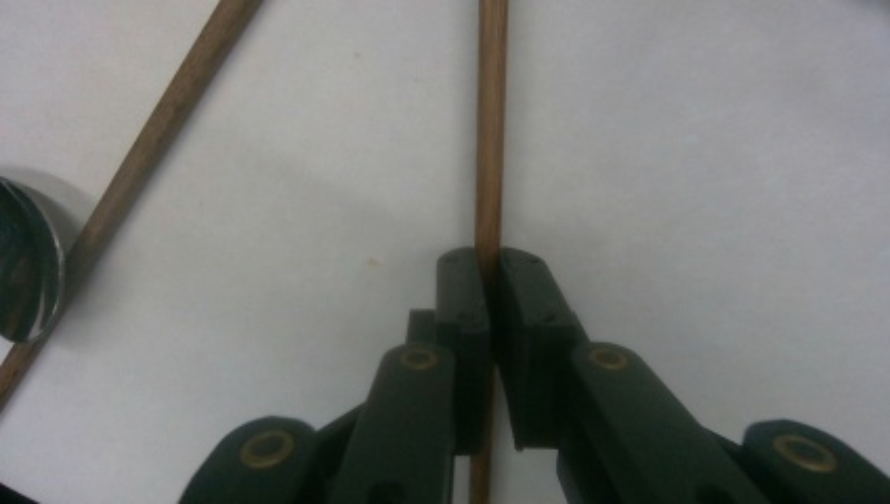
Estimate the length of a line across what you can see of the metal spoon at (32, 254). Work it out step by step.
True span ≈ 3.5 cm
Edges: (32, 198), (32, 339)
Apparent span = 339 − 198 = 141 px
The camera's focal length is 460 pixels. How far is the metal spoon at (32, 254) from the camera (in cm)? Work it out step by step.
Distance = focal length × true span / apparent span = 460 × 3.5 / 141 = 11.4 cm
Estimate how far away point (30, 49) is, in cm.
11.6
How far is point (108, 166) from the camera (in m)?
0.12
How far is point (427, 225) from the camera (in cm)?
11.2
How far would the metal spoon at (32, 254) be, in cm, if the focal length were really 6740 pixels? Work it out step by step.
Distance = focal length × true span / apparent span = 6740 × 3.5 / 141 = 167.3 cm
